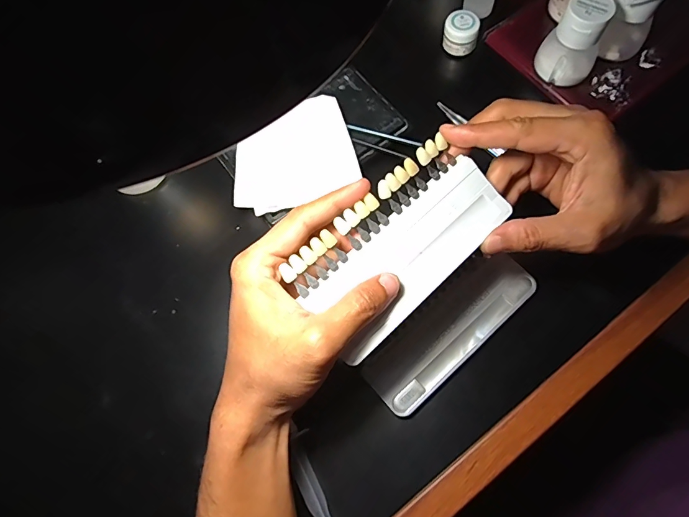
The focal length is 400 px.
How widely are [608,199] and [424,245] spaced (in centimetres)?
11.6

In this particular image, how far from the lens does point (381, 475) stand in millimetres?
530

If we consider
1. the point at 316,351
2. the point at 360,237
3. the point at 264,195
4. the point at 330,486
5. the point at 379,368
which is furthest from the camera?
the point at 330,486

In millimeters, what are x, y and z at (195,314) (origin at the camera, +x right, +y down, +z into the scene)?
(-124, 46, 343)

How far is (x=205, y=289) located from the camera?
34.9 centimetres

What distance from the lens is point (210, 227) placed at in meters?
0.36

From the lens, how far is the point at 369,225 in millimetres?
256

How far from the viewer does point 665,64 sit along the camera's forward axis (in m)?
0.41

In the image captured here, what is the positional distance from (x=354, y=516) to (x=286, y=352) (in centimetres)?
38.7

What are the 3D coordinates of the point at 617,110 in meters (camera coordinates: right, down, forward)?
(0.249, -0.135, 0.355)

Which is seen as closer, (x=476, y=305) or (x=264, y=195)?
(x=476, y=305)

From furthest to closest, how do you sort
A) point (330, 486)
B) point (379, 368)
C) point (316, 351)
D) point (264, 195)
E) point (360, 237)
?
point (330, 486)
point (264, 195)
point (379, 368)
point (360, 237)
point (316, 351)

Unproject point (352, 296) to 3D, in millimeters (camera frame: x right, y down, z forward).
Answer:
(5, 21, 229)

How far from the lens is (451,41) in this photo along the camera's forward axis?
0.39 meters

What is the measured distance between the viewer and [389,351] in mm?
310

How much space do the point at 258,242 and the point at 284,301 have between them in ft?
0.13

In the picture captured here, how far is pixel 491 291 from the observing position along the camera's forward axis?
0.31 meters

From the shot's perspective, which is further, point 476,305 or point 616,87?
point 616,87

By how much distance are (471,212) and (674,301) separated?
181 mm

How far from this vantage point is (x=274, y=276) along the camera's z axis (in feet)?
0.78

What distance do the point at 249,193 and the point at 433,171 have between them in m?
0.16

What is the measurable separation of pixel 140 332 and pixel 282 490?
0.596 feet

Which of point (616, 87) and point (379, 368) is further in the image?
point (616, 87)
